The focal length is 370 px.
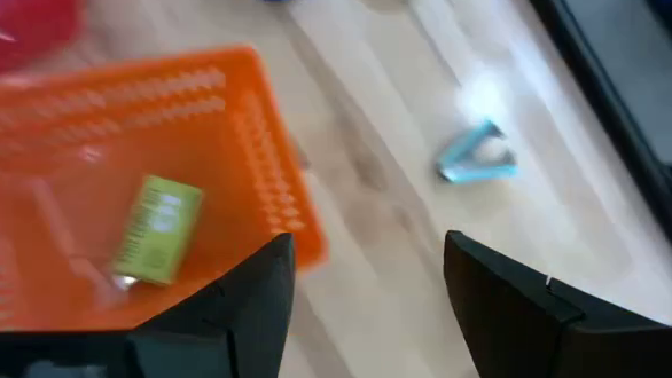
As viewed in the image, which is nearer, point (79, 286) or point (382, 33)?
point (79, 286)

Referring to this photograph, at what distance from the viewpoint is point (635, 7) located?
0.339 m

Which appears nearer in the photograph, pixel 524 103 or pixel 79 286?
pixel 79 286

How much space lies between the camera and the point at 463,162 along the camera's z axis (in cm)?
27.2

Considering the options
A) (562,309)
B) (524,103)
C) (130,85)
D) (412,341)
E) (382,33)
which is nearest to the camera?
(562,309)

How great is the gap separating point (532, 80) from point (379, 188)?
0.189 metres

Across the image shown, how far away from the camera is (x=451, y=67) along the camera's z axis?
0.301 metres

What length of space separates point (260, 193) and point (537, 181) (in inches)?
8.91

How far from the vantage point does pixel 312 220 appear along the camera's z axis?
0.585 feet

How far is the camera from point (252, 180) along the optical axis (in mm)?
228

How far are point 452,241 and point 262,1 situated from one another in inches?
9.11

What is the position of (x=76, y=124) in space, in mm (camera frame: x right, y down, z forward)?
(-131, -33, 189)

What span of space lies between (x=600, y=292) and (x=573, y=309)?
1.014ft

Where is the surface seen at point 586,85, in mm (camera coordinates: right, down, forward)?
(238, -99, 348)

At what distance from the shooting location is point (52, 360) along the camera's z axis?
3.5 centimetres

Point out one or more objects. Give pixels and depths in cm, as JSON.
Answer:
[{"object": "yellow-green block", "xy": [155, 233], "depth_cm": 18.9}]

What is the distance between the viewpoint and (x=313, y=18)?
26.9cm

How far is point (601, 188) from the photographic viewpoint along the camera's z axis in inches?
12.87
